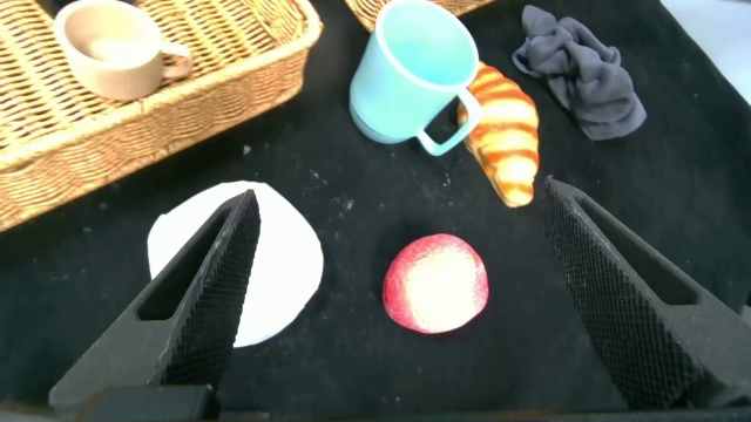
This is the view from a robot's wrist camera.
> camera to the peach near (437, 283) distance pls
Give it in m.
Roughly 0.241 m.
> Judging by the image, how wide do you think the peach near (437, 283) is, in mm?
72 mm or so.
